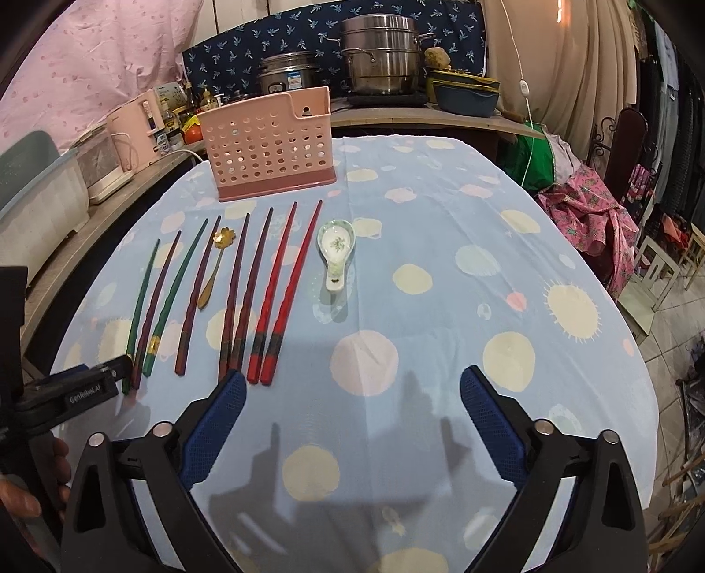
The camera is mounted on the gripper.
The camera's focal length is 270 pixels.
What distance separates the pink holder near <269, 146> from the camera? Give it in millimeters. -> 318 mm
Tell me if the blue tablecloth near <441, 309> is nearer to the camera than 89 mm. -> no
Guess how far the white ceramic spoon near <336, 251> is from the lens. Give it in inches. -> 10.2 in
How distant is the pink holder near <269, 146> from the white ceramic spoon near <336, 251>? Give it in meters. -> 0.198 m
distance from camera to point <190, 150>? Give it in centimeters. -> 58.3 cm
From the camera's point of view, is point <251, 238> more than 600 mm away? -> no
